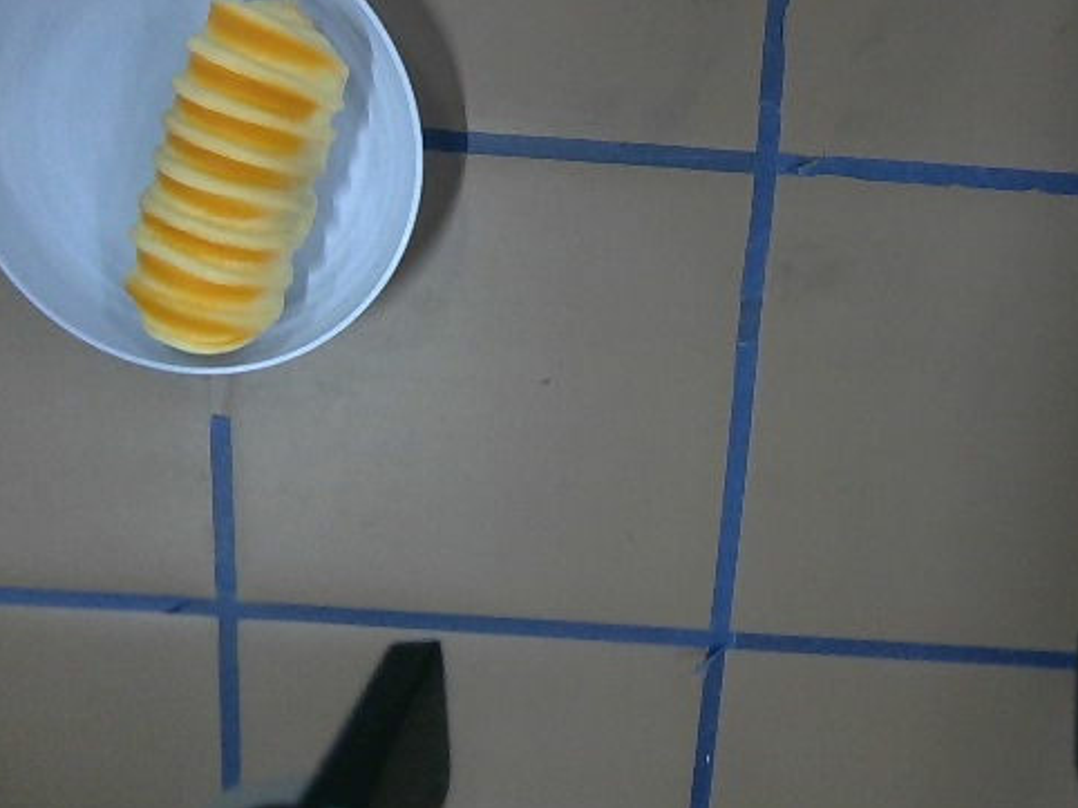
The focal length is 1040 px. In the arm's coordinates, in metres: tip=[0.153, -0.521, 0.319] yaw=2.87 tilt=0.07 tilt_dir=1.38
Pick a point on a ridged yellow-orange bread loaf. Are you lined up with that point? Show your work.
Ridged yellow-orange bread loaf: pixel (229, 204)
Where the gripper would land: (700, 280)
Gap right in the image ≈ -0.194 m
Gap up in the image ≈ 0.045 m
Image right, in the arm's axes = (cos(yaw), sin(yaw)) = (cos(2.87), sin(2.87)) = (-0.963, 0.268)
Image up, in the arm's axes = (-sin(yaw), cos(yaw)) = (-0.268, -0.963)
Move = gap right × image right + gap up × image up = -0.194 × (-0.963, 0.268) + 0.045 × (-0.268, -0.963) = (0.175, -0.095) m
Target = tip + move = (0.153, -0.521) + (0.175, -0.095) = (0.328, -0.616) m
Distance to move = √(0.175² + (-0.095)²) = 0.199 m
Lined up (within 0.02 m)? 0.199 ≥ 0.02, so no
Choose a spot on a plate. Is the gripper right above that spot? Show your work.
Plate: pixel (79, 27)
Where the gripper would land: (700, 280)
Gap right in the image ≈ -0.268 m
Gap up in the image ≈ 0.119 m
Image right, in the arm's axes = (cos(yaw), sin(yaw)) = (cos(2.87), sin(2.87)) = (-0.963, 0.268)
Image up, in the arm's axes = (-sin(yaw), cos(yaw)) = (-0.268, -0.963)
Move = gap right × image right + gap up × image up = -0.268 × (-0.963, 0.268) + 0.119 × (-0.268, -0.963) = (0.226, -0.186) m
Target = tip + move = (0.153, -0.521) + (0.226, -0.186) = (0.379, -0.707) m
Distance to move = √(0.226² + (-0.186)²) = 0.293 m
Lined up (within 0.02 m)? 0.293 ≥ 0.02, so no
